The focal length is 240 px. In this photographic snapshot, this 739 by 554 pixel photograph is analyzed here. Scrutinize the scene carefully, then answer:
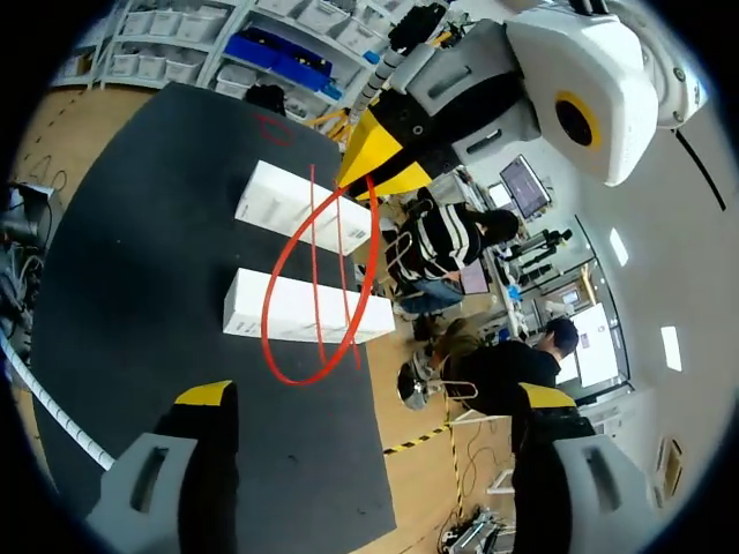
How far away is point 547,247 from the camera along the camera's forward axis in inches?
124.35

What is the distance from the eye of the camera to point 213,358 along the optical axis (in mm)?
296

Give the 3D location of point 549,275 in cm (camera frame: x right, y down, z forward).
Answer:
(393.9, -16.8, 451.2)

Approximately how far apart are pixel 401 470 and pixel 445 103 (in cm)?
177.5

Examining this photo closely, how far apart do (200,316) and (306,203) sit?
26.9cm

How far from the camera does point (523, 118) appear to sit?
96mm

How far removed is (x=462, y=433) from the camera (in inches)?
72.30

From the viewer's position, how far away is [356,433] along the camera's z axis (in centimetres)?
40.5

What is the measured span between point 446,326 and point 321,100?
2414mm

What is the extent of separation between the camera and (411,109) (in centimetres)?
9.4

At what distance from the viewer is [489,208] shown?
2.305 meters

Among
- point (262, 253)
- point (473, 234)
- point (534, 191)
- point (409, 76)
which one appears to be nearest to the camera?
point (409, 76)

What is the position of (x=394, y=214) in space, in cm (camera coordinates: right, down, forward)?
(19.9, -72.8, 251.2)

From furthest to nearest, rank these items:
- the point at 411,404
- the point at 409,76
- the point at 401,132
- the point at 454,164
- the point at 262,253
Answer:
the point at 411,404 → the point at 262,253 → the point at 454,164 → the point at 401,132 → the point at 409,76

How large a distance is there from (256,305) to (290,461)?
26.3 cm

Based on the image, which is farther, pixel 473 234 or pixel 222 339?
pixel 473 234

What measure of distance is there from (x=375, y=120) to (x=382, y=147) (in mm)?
15

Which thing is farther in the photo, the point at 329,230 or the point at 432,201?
the point at 432,201

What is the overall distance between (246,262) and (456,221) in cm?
101.6

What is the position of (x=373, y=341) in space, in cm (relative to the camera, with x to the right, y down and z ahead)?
(-1.4, 39.3, 161.0)

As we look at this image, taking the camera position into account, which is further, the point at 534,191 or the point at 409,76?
the point at 534,191

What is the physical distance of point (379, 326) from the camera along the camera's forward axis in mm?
412

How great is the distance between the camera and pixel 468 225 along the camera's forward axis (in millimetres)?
1114
